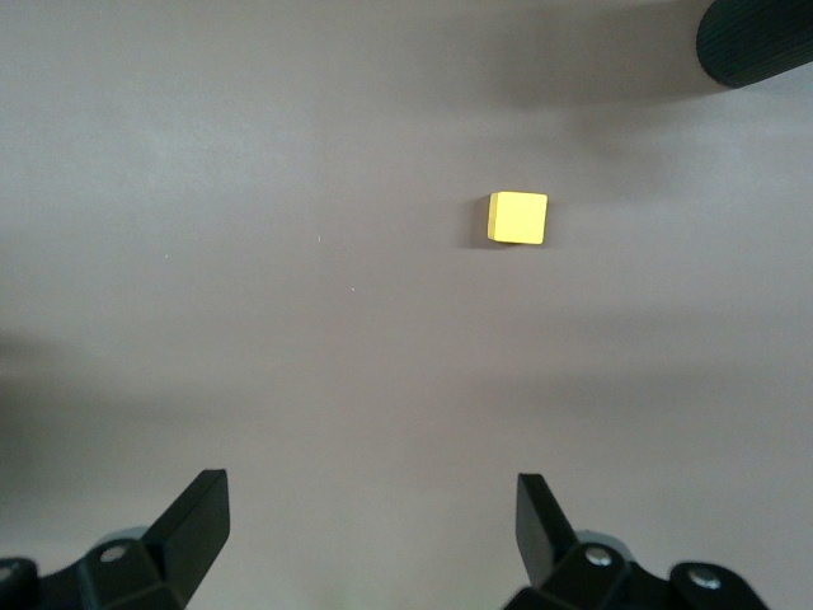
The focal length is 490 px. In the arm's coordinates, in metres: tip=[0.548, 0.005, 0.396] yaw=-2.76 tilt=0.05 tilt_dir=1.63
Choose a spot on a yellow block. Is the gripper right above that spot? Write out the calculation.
Yellow block: pixel (515, 212)
Spot straight below the gripper: (401, 303)
Error right in the picture ≈ 0.115 m
Error up in the picture ≈ 0.099 m
Picture right, in the arm's axes = (cos(yaw), sin(yaw)) = (cos(-2.76), sin(-2.76)) = (-0.928, -0.372)
Picture up, in the arm's axes = (-sin(yaw), cos(yaw)) = (0.372, -0.928)
Move = error right × picture right + error up × picture up = 0.115 × (-0.928, -0.372) + 0.099 × (0.372, -0.928) = (-0.070, -0.135) m
New position = tip + move = (0.548, 0.005) + (-0.070, -0.135) = (0.478, -0.130) m
Distance to move = √((-0.070)² + (-0.135)²) = 0.152 m
Lined up (within 0.02 m)? 0.152 ≥ 0.02, so no
